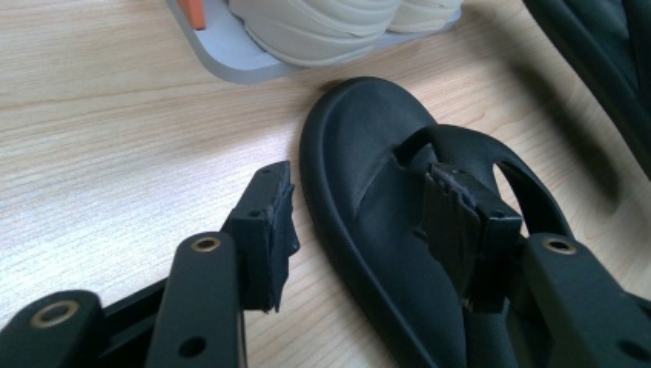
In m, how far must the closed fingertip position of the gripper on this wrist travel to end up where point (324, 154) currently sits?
0.065

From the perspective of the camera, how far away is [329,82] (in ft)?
0.720

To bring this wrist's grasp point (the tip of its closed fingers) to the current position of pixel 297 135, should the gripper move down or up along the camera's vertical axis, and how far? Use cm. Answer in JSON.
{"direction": "up", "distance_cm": 3.0}

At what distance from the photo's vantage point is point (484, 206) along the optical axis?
0.261 feet

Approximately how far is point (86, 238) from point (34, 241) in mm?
17

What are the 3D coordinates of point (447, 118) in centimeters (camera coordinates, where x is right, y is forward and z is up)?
(9.3, 25.5, 5.0)

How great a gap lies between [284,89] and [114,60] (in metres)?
0.089

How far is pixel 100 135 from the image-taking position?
0.151m

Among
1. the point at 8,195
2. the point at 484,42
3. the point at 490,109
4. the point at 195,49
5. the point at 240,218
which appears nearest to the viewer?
the point at 240,218

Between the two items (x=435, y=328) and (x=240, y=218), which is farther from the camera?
(x=435, y=328)

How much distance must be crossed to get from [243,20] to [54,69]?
0.319 ft

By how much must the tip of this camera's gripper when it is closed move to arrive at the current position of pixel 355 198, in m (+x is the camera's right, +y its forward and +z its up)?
(0.006, 0.063, -0.006)

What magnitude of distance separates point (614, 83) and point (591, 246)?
130 mm

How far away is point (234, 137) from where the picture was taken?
178mm

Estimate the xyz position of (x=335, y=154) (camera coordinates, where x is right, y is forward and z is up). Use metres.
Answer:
(0.005, 0.177, 0.016)

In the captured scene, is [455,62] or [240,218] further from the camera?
[455,62]

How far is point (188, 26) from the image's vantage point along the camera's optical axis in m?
0.181

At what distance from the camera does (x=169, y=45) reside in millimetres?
181

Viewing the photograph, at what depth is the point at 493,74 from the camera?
0.998 feet

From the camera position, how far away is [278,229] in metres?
0.084

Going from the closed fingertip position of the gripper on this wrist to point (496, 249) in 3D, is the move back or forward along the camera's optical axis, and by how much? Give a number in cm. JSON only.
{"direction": "back", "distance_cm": 3.5}

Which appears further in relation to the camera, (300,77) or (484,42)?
(484,42)

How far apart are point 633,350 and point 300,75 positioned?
7.77 inches

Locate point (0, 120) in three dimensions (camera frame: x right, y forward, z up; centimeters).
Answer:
(-13.5, 13.8, 2.7)

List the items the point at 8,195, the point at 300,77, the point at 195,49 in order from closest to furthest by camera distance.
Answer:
the point at 8,195
the point at 195,49
the point at 300,77

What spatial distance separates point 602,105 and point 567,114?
0.099 metres

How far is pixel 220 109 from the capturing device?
0.591 ft
